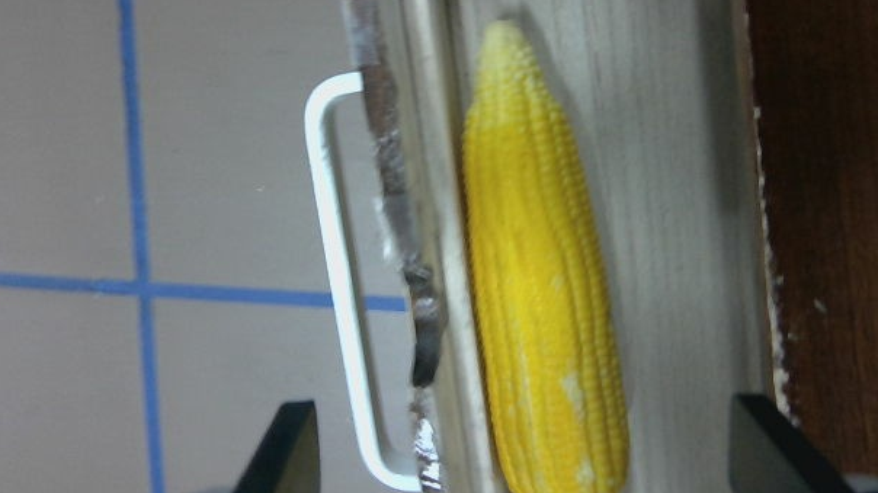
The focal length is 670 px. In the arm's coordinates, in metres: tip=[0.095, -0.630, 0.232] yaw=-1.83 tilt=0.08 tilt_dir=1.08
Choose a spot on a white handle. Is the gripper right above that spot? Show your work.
White handle: at (361, 383)
Spot straight below the gripper: (520, 316)
Error right in the image ≈ -0.064 m
Error up in the image ≈ -0.036 m
Image right, in the arm's axes = (cos(yaw), sin(yaw)) = (cos(-1.83), sin(-1.83)) = (-0.256, -0.967)
Image up, in the arm's axes = (-sin(yaw), cos(yaw)) = (0.967, -0.256)
Move = error right × image right + error up × image up = -0.064 × (-0.256, -0.967) + (-0.036) × (0.967, -0.256) = (-0.018, 0.071) m
Target = tip + move = (0.095, -0.630) + (-0.018, 0.071) = (0.077, -0.559) m
Distance to move = √((-0.018)² + 0.071²) = 0.073 m
Lined up (within 0.02 m)? 0.073 ≥ 0.02, so no
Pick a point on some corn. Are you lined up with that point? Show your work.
Corn: at (551, 361)
Spot straight below the gripper: (520, 316)
Error right in the image ≈ 0.010 m
Error up in the image ≈ -0.016 m
Image right, in the arm's axes = (cos(yaw), sin(yaw)) = (cos(-1.83), sin(-1.83)) = (-0.256, -0.967)
Image up, in the arm's axes = (-sin(yaw), cos(yaw)) = (0.967, -0.256)
Move = error right × image right + error up × image up = 0.010 × (-0.256, -0.967) + (-0.016) × (0.967, -0.256) = (-0.018, -0.006) m
Target = tip + move = (0.095, -0.630) + (-0.018, -0.006) = (0.077, -0.636) m
Distance to move = √((-0.018)² + (-0.006)²) = 0.019 m
Lined up (within 0.02 m)? 0.019 < 0.02, so yes
